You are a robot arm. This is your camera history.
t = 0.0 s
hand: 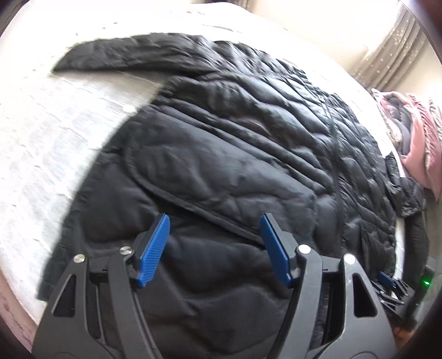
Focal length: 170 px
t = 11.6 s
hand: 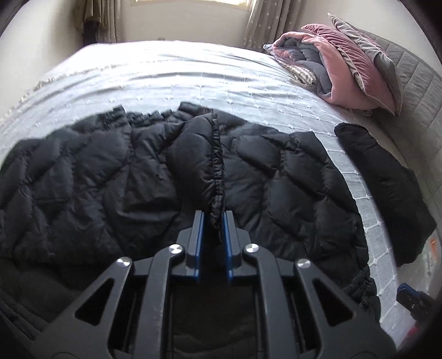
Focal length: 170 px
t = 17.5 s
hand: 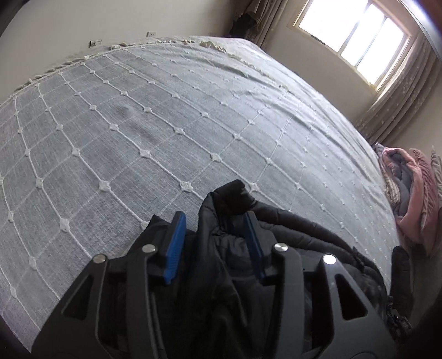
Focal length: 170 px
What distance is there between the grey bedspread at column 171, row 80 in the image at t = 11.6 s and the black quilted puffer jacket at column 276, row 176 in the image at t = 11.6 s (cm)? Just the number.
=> 39.2
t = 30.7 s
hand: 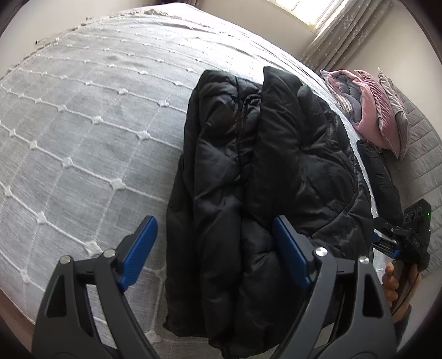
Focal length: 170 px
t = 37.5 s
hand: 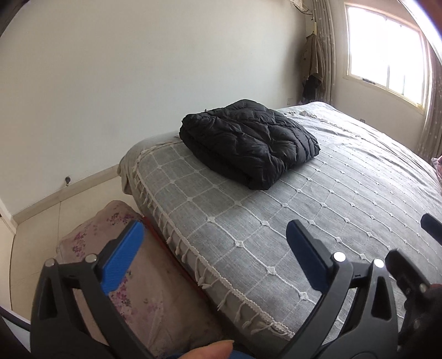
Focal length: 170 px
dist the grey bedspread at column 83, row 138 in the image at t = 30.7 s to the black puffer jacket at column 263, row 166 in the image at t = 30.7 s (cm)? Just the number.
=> 19.9
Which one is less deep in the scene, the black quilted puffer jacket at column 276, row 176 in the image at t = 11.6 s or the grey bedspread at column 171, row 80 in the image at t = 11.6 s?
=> black quilted puffer jacket
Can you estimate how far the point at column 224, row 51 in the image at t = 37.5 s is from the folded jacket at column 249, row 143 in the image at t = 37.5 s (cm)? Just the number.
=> 122.3
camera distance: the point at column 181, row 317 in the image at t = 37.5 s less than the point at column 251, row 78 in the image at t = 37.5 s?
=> Yes.
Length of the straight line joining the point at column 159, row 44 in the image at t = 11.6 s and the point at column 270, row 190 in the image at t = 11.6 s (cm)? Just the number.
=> 109.0
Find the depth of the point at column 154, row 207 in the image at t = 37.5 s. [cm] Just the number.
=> 32.4
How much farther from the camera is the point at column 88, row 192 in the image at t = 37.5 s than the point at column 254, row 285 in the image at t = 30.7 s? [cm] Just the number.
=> 91.5
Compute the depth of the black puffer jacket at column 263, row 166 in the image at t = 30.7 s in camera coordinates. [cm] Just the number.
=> 13.3
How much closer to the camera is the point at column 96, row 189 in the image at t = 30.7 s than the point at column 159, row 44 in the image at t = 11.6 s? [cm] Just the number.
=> 63.0
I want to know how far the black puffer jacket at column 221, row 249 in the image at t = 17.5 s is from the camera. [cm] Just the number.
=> 14.6
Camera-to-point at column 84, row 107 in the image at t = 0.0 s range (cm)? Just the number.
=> 17.8
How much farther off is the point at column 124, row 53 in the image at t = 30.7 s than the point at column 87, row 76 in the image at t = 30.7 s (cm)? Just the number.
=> 6.0
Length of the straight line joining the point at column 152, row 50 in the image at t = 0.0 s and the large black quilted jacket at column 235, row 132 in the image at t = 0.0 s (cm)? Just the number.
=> 23.4
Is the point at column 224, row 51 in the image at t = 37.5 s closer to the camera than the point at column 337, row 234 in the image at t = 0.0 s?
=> No.
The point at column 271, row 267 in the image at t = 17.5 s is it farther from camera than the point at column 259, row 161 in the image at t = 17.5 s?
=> No.
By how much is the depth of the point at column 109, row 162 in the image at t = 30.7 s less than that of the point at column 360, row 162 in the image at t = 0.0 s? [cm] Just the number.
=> 7.9
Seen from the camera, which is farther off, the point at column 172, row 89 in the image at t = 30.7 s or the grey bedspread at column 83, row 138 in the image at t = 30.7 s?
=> point at column 172, row 89 in the image at t = 30.7 s
